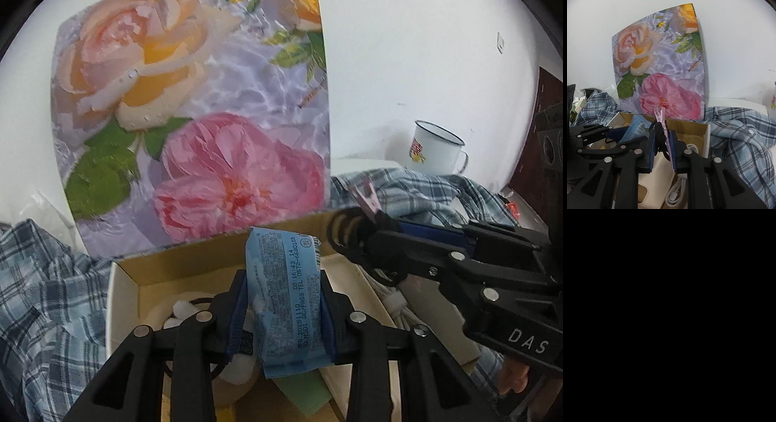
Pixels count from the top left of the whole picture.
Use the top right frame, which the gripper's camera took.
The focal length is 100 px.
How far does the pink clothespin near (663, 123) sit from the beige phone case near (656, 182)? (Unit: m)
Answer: 0.104m
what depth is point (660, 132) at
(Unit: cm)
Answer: 11.4cm
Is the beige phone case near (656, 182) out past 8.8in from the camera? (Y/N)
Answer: N
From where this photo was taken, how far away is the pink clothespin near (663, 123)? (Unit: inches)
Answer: 4.7in
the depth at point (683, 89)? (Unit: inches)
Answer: 8.8in
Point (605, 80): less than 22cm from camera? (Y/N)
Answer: N
